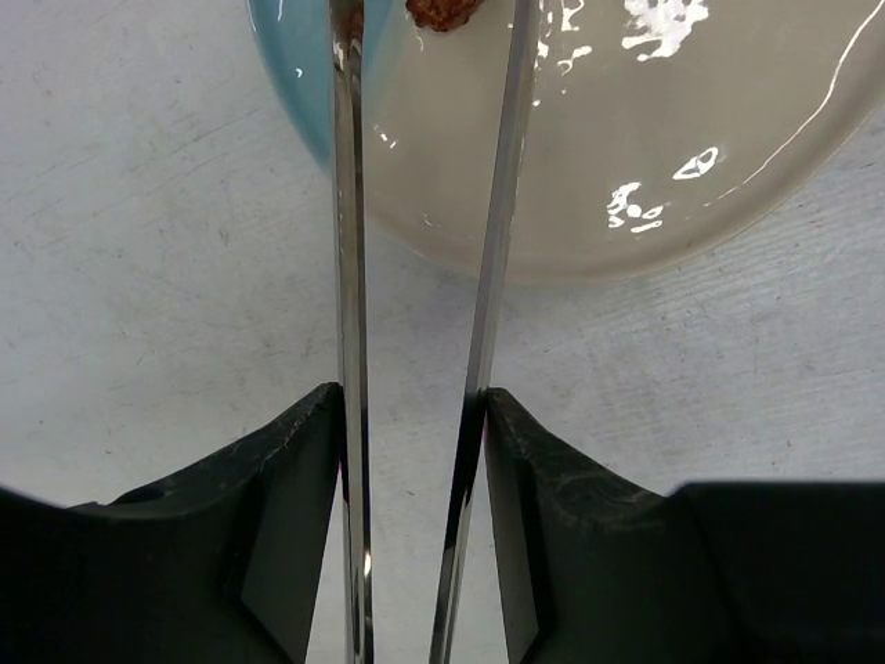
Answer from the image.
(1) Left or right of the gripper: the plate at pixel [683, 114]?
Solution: Right.
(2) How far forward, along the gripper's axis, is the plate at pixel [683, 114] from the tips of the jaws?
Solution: 8.5 centimetres.
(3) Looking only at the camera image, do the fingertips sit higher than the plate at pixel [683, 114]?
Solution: No.
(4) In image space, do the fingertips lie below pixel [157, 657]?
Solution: No.
